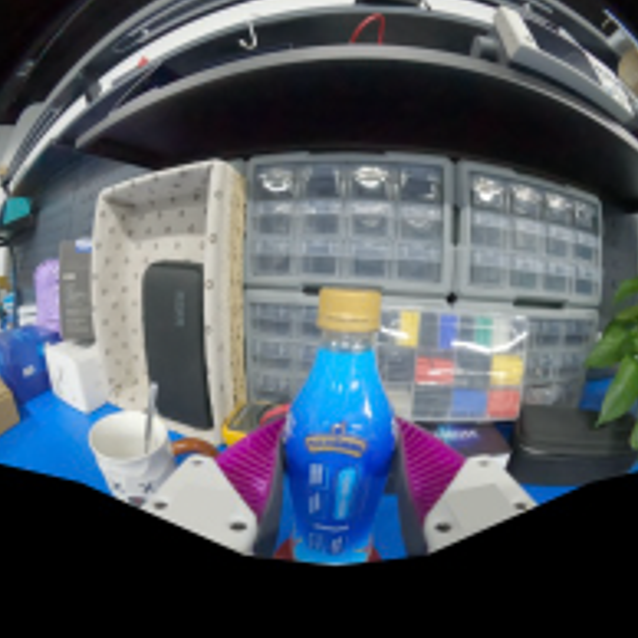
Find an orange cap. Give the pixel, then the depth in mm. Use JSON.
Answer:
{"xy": [350, 310], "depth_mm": 126}

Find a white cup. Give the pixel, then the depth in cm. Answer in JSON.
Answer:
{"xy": [129, 445], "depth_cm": 22.0}

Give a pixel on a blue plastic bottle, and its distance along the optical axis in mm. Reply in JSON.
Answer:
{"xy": [343, 448], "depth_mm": 112}

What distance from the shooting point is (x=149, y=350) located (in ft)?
1.100

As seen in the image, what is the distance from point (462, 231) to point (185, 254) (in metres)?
0.382

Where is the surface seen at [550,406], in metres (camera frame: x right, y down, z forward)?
(0.306, 0.123, 0.274)

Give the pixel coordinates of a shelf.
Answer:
(330,54)

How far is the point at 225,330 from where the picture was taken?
33.3cm

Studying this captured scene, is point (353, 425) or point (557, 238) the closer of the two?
point (353, 425)

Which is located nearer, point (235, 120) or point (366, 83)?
point (366, 83)

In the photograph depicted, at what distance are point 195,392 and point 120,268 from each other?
10.18 inches

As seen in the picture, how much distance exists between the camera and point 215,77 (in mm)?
207

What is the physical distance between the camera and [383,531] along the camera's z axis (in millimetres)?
207

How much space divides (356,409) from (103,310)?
44.5cm

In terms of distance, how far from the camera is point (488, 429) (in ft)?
0.923

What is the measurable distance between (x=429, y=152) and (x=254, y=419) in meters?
0.520

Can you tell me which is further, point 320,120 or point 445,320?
point 320,120

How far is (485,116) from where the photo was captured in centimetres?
24.8

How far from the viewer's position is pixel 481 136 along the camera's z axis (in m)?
0.310

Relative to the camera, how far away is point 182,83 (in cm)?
21.2

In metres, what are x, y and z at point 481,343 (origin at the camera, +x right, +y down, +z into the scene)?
(0.188, 0.031, 0.295)
